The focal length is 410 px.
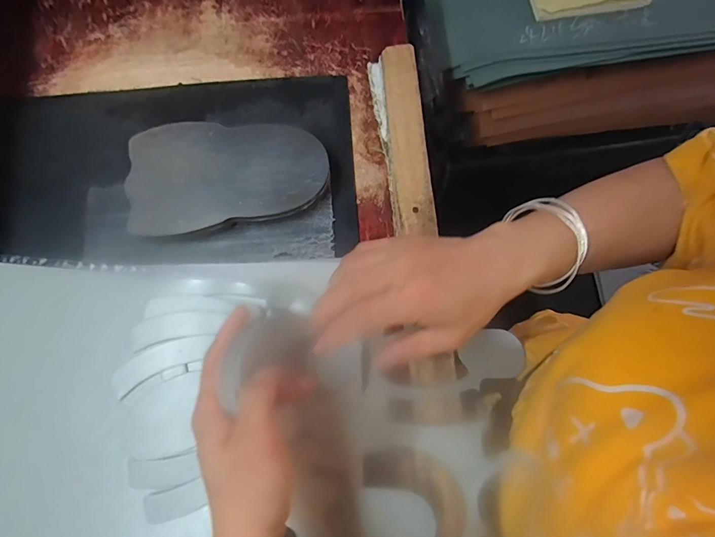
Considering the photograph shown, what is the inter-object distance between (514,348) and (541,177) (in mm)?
837

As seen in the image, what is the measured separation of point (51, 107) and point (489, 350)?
1.704 ft

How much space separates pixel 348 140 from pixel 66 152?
0.290 metres

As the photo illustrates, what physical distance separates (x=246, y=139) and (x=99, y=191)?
155 mm

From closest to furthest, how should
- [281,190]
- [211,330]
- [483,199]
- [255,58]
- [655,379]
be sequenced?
[655,379]
[211,330]
[281,190]
[255,58]
[483,199]

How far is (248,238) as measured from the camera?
1.277 feet

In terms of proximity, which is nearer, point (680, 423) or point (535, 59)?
point (680, 423)

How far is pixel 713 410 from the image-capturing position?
185 mm

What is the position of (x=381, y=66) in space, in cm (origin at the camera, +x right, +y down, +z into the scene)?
(2.5, -21.6, 43.5)

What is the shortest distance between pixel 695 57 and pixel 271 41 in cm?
81.1

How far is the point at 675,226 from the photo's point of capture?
29.6cm

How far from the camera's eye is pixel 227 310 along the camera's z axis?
1.072 ft

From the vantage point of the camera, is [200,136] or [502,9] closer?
[200,136]

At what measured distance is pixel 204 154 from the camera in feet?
1.271

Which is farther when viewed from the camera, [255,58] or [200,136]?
[255,58]

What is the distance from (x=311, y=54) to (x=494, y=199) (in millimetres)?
807

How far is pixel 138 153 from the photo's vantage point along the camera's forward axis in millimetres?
387

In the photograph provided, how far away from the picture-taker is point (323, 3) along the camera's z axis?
1.532 feet

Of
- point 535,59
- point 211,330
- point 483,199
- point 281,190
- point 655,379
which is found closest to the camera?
point 655,379

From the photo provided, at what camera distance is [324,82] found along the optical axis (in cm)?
43.9

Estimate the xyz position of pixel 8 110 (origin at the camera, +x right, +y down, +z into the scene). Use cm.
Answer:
(-37.4, -16.9, 43.6)

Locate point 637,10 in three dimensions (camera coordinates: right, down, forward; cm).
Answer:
(51.2, -47.1, 74.3)

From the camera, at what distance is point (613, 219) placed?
30.2cm
